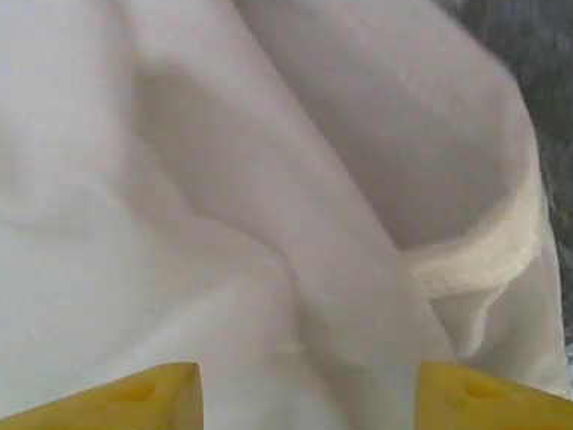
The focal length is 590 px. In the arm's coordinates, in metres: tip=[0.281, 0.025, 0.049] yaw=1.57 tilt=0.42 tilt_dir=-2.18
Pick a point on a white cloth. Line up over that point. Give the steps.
White cloth: pixel (144, 119)
Going straight down, the gripper lands at: (353, 315)
Error right in the picture ≈ -0.047 m
Error up in the picture ≈ 0.037 m
Picture right, in the arm's axes = (cos(yaw), sin(yaw)) = (cos(1.57), sin(1.57)) = (0.001, 1.000)
Picture up, in the arm's axes = (-sin(yaw), cos(yaw)) = (-1.000, 0.001)
Move = error right × picture right + error up × picture up = -0.047 × (0.001, 1.000) + 0.037 × (-1.000, 0.001) = (-0.037, -0.047) m
Target = tip + move = (0.281, 0.025) + (-0.037, -0.047) = (0.244, -0.022) m
Distance to move = √((-0.037)² + (-0.047)²) = 0.060 m
Already lined up (within 0.02 m)? 0.060 ≥ 0.02, so no
